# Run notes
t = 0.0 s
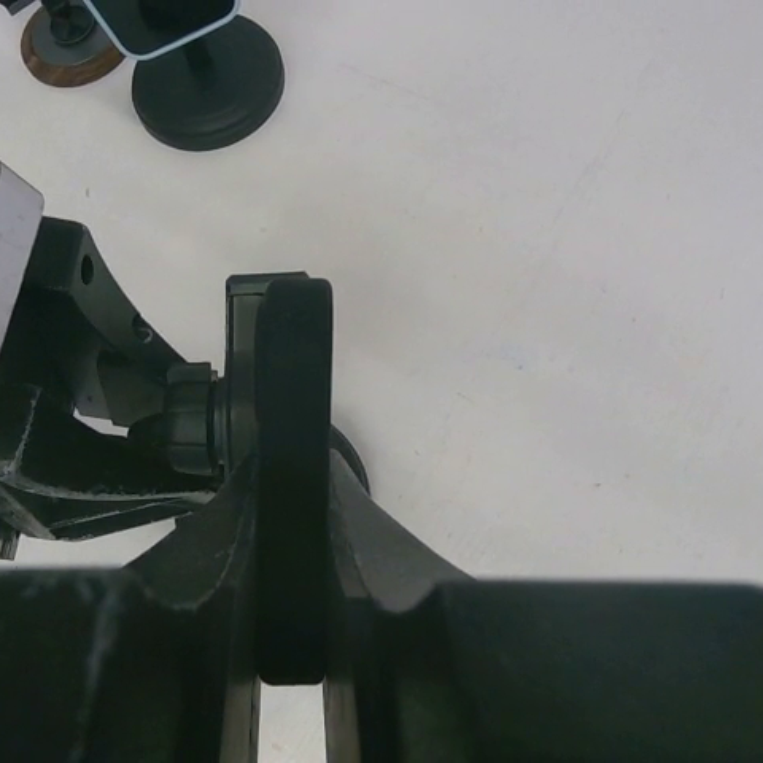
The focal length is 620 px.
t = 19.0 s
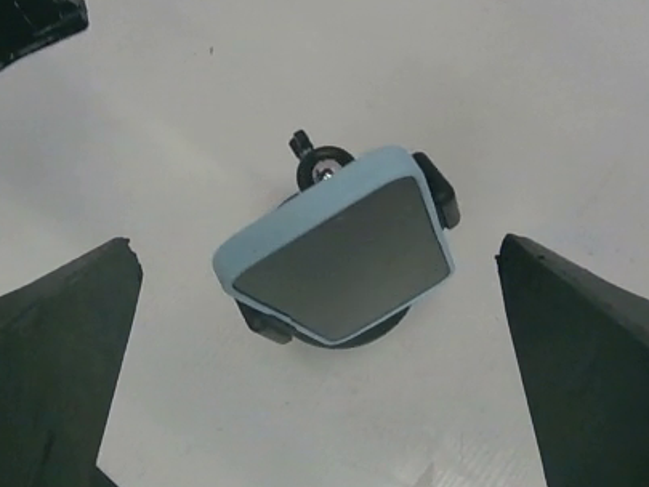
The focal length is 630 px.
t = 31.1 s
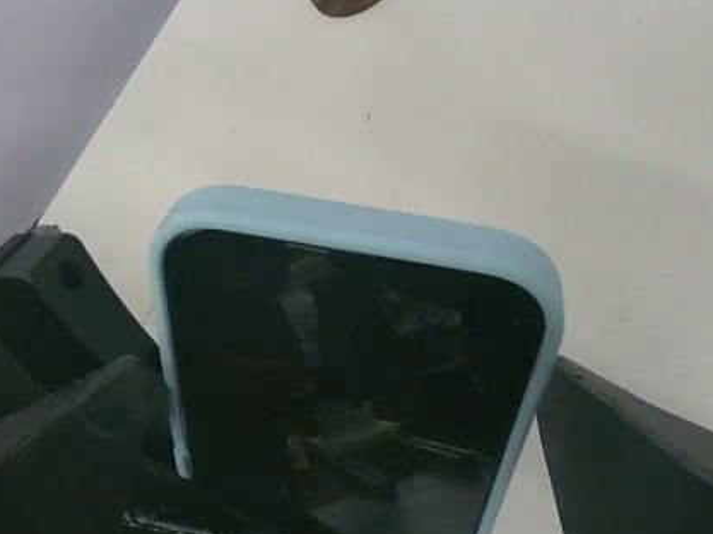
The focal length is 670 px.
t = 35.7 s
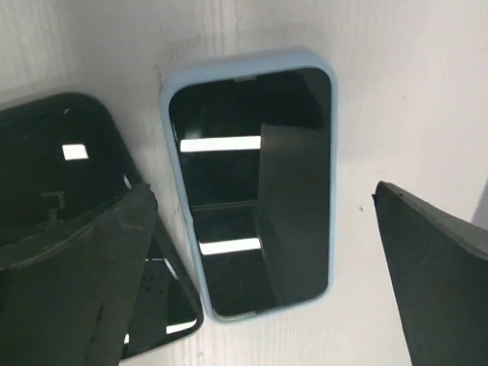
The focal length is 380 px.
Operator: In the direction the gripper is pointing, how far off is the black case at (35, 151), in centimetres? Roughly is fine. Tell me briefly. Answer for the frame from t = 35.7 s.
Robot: 1 centimeter or so.
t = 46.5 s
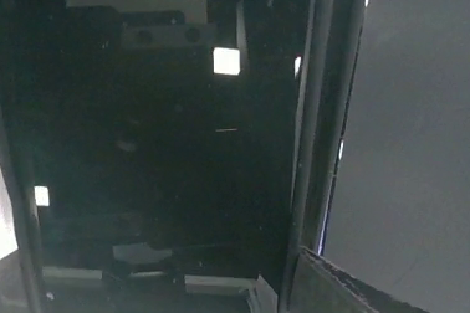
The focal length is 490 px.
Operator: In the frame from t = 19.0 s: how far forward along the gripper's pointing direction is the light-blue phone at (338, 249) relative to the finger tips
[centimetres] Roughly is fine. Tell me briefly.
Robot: Around 4 centimeters to go.
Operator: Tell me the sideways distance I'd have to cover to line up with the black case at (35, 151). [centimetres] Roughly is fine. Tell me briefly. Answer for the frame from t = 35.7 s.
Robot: Best guess: 9 centimeters left.
